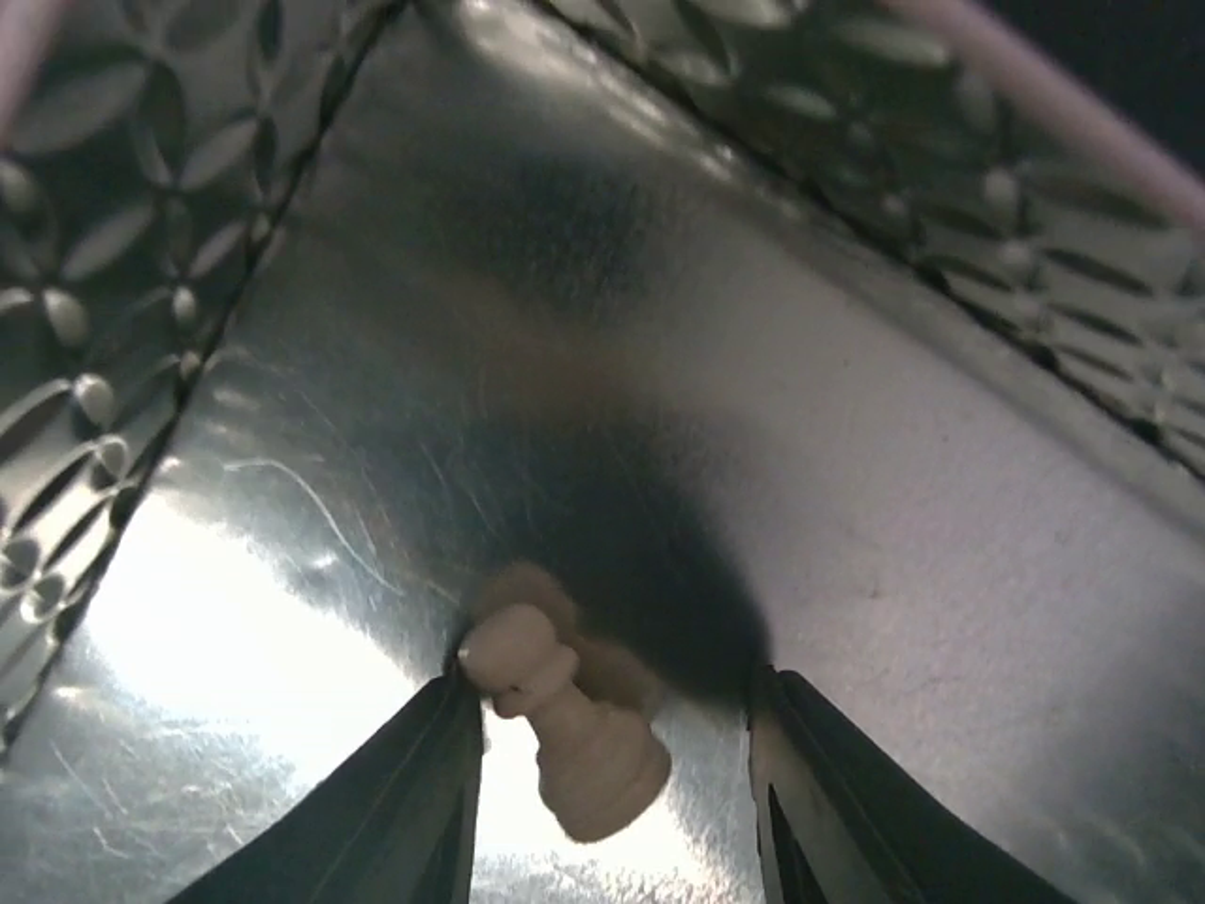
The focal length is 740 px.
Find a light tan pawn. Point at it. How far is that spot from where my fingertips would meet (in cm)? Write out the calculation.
Where the fingertips would meet: pixel (616, 710), depth ~ 9.6 cm
Light tan pawn: pixel (605, 763), depth ~ 8.9 cm
Forward = object depth - fingertip depth = 8.9 - 9.6 = -0.7 cm
Right of the fingertips ~ -0.2 cm
Down from the fingertips ~ 0.4 cm
Straight-line distance = sqrt(forward**2 + right**2 + down**2) = sqrt((-0.7)**2 + (-0.2)**2 + 0.4**2) = 0.8 cm
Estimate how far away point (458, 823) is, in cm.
8.1
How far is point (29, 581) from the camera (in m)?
0.071
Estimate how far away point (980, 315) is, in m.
0.084
